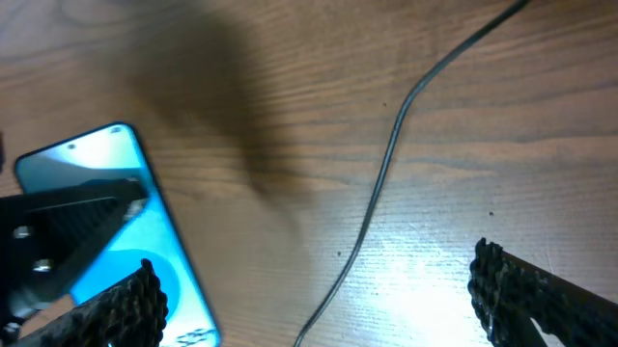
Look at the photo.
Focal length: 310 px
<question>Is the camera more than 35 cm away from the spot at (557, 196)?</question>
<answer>no</answer>
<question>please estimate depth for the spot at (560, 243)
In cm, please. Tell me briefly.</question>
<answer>21.1 cm or so.</answer>
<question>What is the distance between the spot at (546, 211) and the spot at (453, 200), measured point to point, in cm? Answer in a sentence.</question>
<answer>They're about 5.8 cm apart.</answer>
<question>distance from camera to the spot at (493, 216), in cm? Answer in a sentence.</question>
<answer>It's about 22.5 cm away.</answer>
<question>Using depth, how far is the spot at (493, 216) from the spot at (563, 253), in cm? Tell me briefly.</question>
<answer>About 4.8 cm.</answer>
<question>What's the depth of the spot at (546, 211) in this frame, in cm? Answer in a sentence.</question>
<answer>The spot at (546, 211) sits about 21.1 cm away.</answer>
